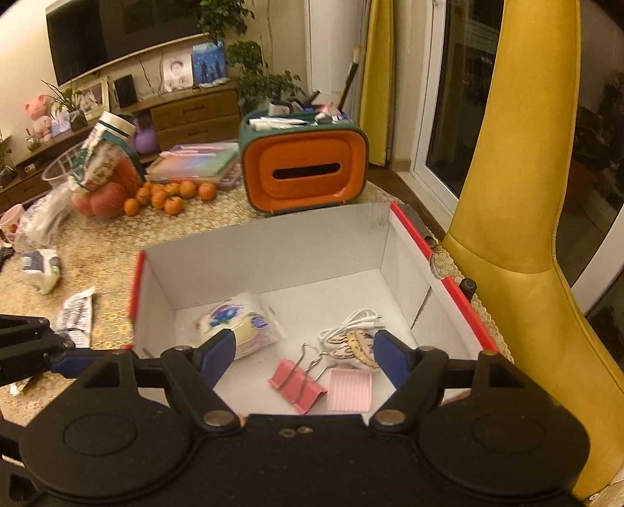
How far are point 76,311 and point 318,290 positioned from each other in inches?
13.66

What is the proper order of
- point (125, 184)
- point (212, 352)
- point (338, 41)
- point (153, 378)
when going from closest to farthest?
point (153, 378)
point (212, 352)
point (125, 184)
point (338, 41)

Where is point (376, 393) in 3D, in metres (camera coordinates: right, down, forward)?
(0.069, 0.125, 0.262)

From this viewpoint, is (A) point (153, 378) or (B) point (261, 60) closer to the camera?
(A) point (153, 378)

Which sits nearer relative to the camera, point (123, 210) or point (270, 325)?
point (270, 325)

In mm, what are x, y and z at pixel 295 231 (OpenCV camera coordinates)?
(-12, -36, 302)

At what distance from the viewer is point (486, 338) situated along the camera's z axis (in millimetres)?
185

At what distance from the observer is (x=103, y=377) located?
6.5 centimetres

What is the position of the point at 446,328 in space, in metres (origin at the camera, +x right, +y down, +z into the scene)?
(0.124, 0.056, 0.233)

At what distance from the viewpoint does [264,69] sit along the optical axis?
1.400 meters

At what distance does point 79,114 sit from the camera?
47.14 inches

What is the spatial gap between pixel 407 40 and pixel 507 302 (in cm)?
131.7

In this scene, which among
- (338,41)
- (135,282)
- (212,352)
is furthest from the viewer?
(338,41)

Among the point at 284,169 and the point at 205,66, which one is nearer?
the point at 284,169

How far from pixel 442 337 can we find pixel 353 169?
28.1cm

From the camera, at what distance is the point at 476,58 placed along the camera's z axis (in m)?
1.046

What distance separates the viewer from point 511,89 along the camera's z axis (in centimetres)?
24.4

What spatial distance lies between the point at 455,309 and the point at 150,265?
296mm

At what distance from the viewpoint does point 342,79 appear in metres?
1.296

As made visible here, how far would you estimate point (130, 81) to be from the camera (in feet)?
4.245

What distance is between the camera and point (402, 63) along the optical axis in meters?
1.115

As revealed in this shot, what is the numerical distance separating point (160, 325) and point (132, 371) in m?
0.225

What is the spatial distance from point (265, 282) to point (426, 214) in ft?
3.660
